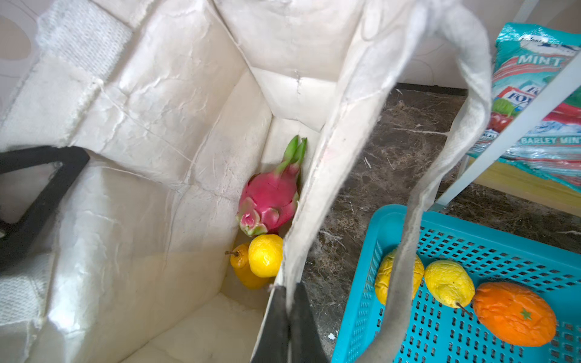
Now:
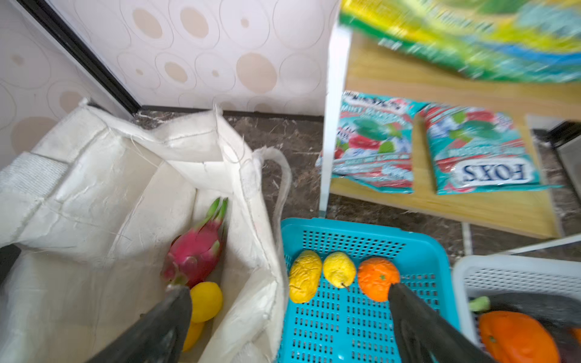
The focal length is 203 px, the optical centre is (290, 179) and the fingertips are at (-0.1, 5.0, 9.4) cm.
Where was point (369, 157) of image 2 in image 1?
[572, 136]
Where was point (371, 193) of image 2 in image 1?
[553, 194]
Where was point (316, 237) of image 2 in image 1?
[425, 235]
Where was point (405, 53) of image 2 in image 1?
out of view
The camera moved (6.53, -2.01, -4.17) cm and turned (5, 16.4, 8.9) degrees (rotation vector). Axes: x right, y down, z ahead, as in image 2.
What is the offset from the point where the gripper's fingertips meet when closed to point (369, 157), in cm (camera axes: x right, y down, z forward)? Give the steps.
Same point in image 1: (572, 136)
Lens distortion: small
With the camera's turn undone = (572, 136) rotated by (-5, -16.4, -8.9) degrees = (439, 135)
Parallax in x = 439 - 369 = 70 px
Pixels from centre = 439 - 290 = 149 px
Depth = (focal length * move right - pixels from centre * move ahead) / parallax = (203 * 6.53 - 149 * (-4.17)) / 70 = (1325.59 - (-621.33)) / 70 = 1946.92 / 70 = 27.8 cm
Right of the camera = (x - centre x) * depth / focal length = (369 - 290) * 27.8 / 203 = 10.8 cm
Down from the camera = (y - centre y) * depth / focal length = (157 - 179) * 27.8 / 203 = -3.0 cm
From the fingertips = (right, down, depth) - fingertips = (10.8, -3.0, 27.8) - (-0.1, 5.0, 9.4) = (10.9, -8.0, 18.4) cm
Would closing now pinch that exact spot? no
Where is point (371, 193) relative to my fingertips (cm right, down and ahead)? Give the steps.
Same point in image 1: (553, 194)
Lens distortion: small
With the camera's turn undone = (553, 194) rotated by (-5, -16.4, -8.9) degrees = (438, 179)
Parallax in x = 438 - 371 = 67 px
Pixels from centre = 438 - 290 = 148 px
Depth = (focal length * move right - pixels from centre * move ahead) / parallax = (203 * 6.53 - 148 * (-4.17)) / 67 = (1325.59 - (-617.16)) / 67 = 1942.75 / 67 = 29.0 cm
Right of the camera = (x - centre x) * depth / focal length = (371 - 290) * 29.0 / 203 = 11.6 cm
Down from the camera = (y - centre y) * depth / focal length = (193 - 179) * 29.0 / 203 = 2.0 cm
From the fingertips = (right, down, depth) - fingertips = (11.6, 2.0, 29.0) - (-0.1, 5.0, 9.4) = (11.7, -3.0, 19.6) cm
Would closing now pinch that exact spot? no
